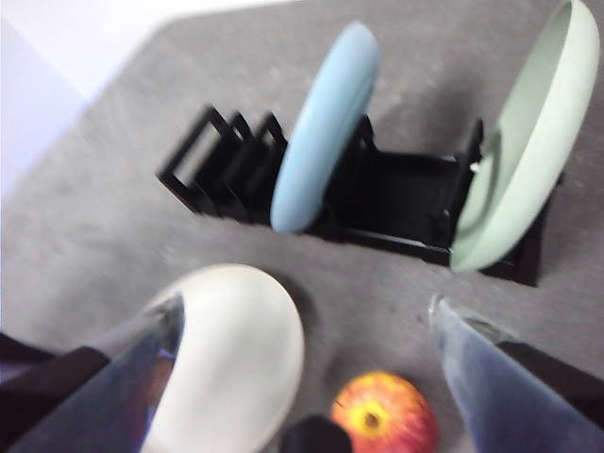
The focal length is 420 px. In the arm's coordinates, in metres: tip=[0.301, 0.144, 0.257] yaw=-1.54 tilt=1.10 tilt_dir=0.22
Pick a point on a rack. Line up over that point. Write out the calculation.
Rack: at (405, 202)
Going straight down, the gripper lands at: (402, 443)
Offset right in the image: about 0.027 m
Offset up in the image: about 0.231 m
Image right, in the arm's axes = (cos(yaw), sin(yaw)) = (cos(-1.54), sin(-1.54)) = (0.031, -1.000)
Image up, in the arm's axes = (-sin(yaw), cos(yaw)) = (1.000, 0.031)
Move = offset right * image right + offset up * image up = 0.027 * (0.031, -1.000) + 0.231 * (1.000, 0.031) = (0.232, -0.020) m
Goal = tip + move = (0.301, 0.144) + (0.232, -0.020) = (0.533, 0.124) m
Distance to move = sqrt(0.232^2 + (-0.020)^2) = 0.233 m
Already lined up (within 0.02 m)? 0.233 >= 0.02, so no
